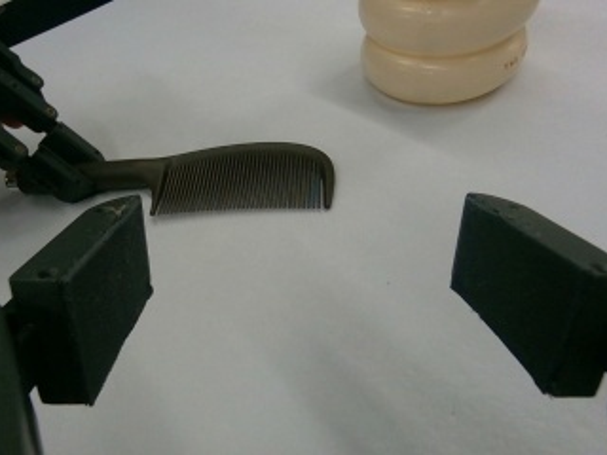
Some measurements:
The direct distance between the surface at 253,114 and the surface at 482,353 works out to 21.4 cm.
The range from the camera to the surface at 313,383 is 16.4 cm.
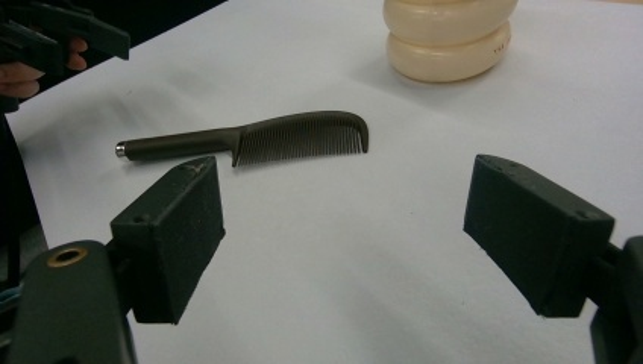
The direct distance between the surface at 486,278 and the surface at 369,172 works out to 9.9 cm.
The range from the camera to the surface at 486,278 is 16.3 cm.
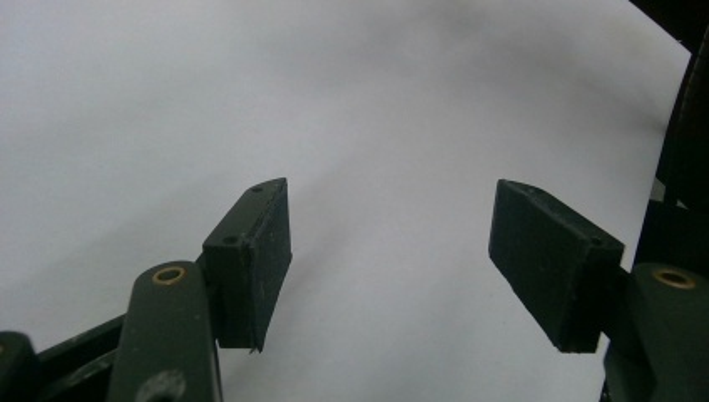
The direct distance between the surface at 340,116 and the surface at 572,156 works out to 17.0 cm.
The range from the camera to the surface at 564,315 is 7.4 cm.
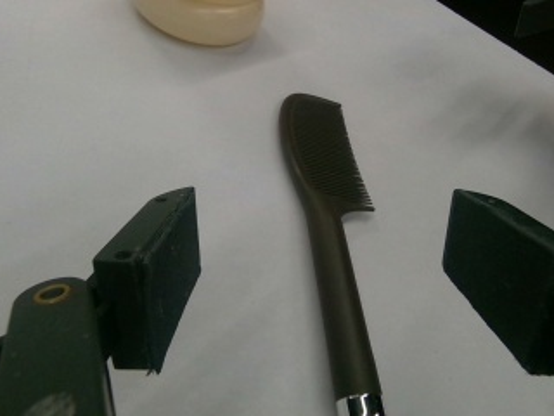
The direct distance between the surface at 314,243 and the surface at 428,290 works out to 7.3 cm.
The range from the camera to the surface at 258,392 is 15.4 cm.
